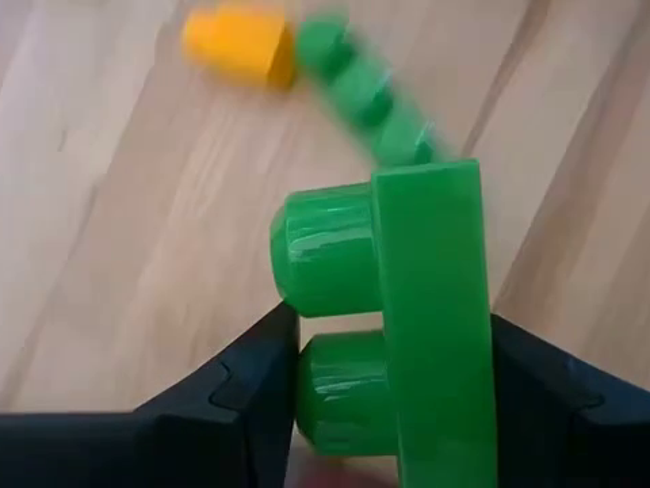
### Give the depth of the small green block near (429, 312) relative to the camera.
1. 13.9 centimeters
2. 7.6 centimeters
2. 7.6 centimeters

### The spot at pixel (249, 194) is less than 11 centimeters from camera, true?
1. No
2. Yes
1. No

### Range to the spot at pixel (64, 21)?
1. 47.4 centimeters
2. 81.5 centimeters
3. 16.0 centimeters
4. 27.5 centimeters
4. 27.5 centimeters

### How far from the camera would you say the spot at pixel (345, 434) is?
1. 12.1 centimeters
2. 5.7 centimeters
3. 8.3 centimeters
3. 8.3 centimeters

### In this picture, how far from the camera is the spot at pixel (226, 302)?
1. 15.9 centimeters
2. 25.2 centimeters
2. 25.2 centimeters

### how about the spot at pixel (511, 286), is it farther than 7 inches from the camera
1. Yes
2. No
1. Yes

